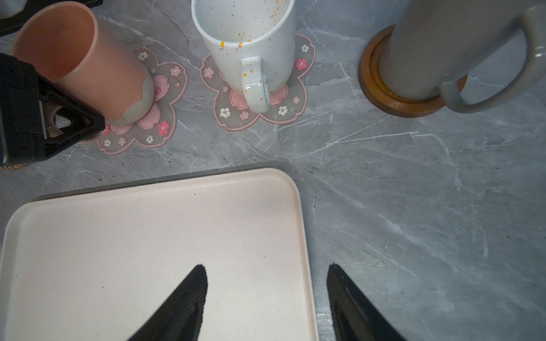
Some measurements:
What's the depth of the point at <250, 274> in this frame?

20.7 cm

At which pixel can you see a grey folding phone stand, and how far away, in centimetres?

This photo doesn't show any grey folding phone stand.

The orange mug closer than 7 cm to the lens?

No

Quick one: depth of the tray located at <148, 236>?

23.2 cm

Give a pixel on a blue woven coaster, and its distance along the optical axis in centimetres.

I can't answer that: there isn't a blue woven coaster in the photo.

Locate a pink flower coaster with one point.

<159, 126>

